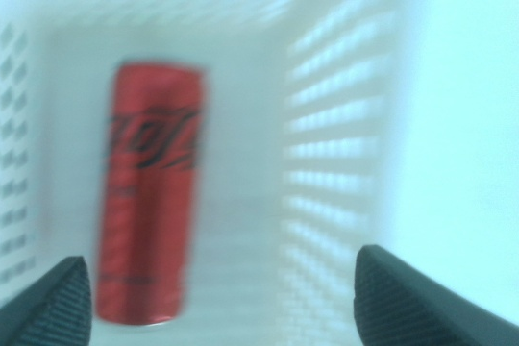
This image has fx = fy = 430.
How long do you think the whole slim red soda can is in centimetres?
12.8
